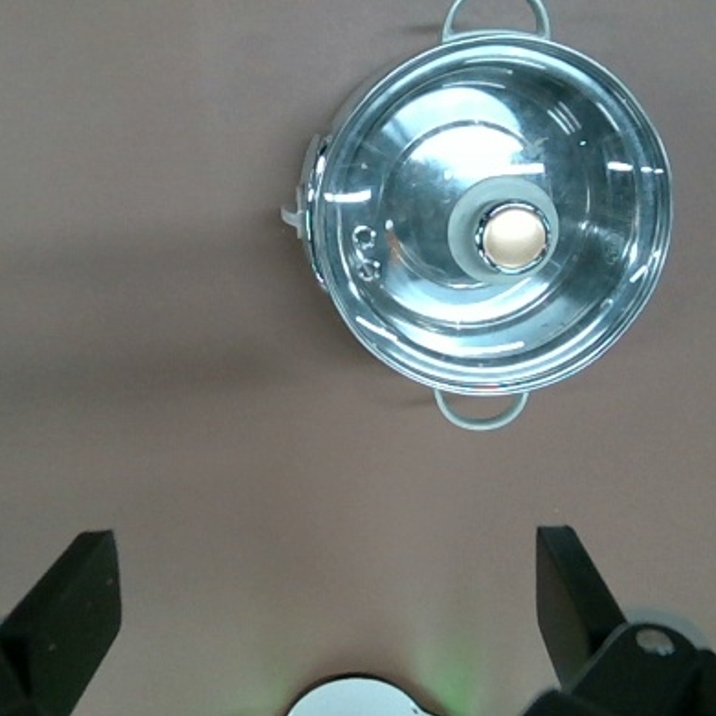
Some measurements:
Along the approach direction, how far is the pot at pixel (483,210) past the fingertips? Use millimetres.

279mm

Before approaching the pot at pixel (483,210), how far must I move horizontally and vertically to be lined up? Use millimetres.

Right: 79mm, then up: 72mm

